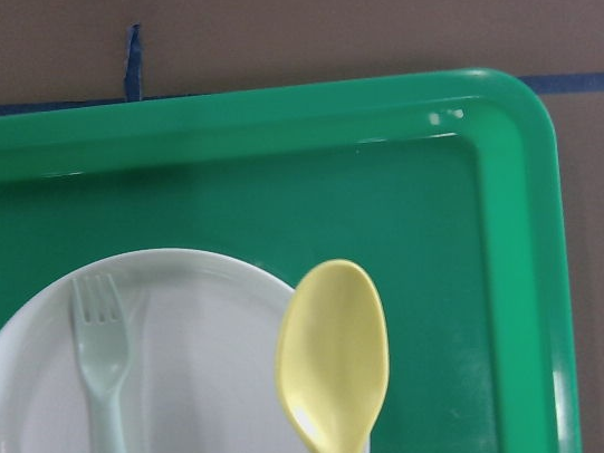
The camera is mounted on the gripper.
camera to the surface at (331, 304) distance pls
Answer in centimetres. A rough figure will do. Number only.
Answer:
16
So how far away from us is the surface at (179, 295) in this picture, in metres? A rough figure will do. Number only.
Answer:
0.25
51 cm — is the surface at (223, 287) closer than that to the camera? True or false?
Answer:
true
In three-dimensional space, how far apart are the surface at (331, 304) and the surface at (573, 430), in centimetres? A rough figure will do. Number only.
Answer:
16
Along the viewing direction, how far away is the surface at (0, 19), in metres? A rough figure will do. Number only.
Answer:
0.25
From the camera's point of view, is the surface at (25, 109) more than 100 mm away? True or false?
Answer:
true
